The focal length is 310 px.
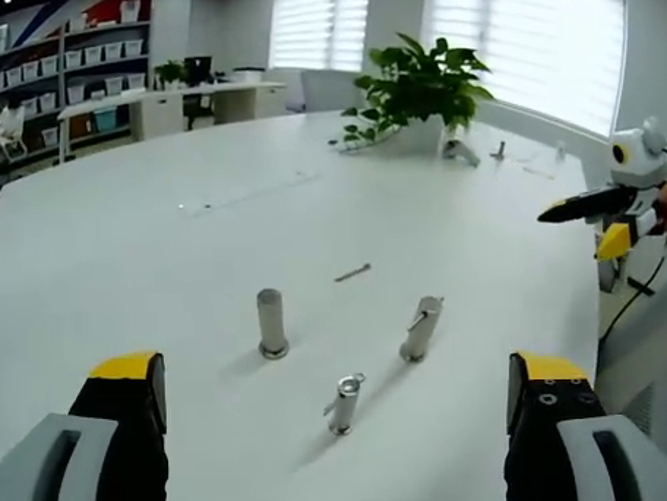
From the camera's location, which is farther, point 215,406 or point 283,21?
point 283,21

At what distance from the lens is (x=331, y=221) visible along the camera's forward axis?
47.1 cm

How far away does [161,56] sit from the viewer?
12.233ft

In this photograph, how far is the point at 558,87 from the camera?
5.288 ft

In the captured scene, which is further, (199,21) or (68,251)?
(199,21)

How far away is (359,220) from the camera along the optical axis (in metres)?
0.482

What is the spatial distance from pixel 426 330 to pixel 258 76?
3.842 meters

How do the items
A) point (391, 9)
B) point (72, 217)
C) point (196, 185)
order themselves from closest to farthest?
1. point (72, 217)
2. point (196, 185)
3. point (391, 9)

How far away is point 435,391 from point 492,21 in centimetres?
269.5

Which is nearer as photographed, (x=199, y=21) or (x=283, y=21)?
(x=283, y=21)

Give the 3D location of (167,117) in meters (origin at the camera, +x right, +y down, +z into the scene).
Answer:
(-1.509, -1.166, 2.322)

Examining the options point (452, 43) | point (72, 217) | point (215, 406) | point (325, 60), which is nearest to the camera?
point (215, 406)

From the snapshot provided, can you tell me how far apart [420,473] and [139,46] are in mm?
5460

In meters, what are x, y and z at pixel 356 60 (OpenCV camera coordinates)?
(0.246, -1.986, 2.823)

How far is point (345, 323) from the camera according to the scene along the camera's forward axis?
0.995 feet

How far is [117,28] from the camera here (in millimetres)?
2880

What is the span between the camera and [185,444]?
0.580 ft

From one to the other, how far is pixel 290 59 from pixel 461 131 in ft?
10.218

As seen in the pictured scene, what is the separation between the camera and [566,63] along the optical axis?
1479mm

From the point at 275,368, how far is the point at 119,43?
528.8 cm

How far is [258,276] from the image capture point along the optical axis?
0.351 m

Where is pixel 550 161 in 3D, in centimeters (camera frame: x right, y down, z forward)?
(98.4, -37.4, 110.5)

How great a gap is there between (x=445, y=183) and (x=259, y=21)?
462.0 centimetres
